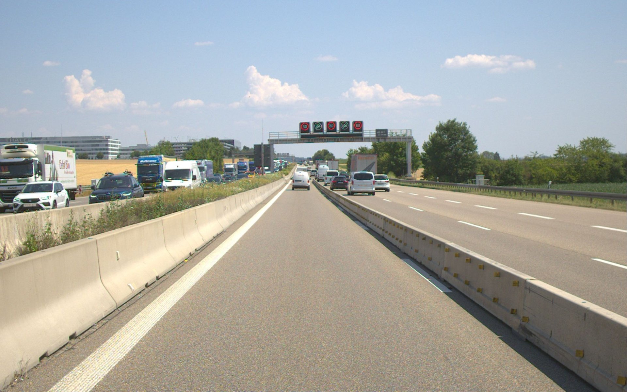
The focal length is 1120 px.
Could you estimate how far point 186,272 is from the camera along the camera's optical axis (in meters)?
17.5

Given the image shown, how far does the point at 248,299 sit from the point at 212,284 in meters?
2.06

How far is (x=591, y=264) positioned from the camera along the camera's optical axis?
63.7 ft

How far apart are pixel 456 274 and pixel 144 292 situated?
446 centimetres

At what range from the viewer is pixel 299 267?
60.8 feet

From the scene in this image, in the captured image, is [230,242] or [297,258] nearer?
[297,258]

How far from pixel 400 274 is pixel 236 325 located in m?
6.29

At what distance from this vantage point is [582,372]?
8422 mm

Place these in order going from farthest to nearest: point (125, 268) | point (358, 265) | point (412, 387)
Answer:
point (358, 265)
point (125, 268)
point (412, 387)

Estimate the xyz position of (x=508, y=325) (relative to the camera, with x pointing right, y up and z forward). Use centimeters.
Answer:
(203, -136, 1150)

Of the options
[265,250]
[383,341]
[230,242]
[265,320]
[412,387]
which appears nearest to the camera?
[412,387]

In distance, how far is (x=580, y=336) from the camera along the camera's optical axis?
871cm

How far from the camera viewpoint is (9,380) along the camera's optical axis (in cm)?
773

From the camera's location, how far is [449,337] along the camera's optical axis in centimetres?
1064

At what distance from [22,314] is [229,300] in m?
5.03

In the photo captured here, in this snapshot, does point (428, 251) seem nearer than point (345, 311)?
No

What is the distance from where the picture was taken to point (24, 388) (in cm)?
797

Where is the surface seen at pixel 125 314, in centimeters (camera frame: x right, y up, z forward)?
(-202, -132, 1218)

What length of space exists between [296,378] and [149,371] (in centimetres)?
118

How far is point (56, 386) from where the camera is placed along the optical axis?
8.01 meters

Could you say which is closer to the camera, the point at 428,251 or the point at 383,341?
the point at 383,341

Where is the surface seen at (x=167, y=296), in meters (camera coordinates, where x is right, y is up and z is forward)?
(-1.79, -1.29, 13.91)

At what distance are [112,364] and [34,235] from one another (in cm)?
1298
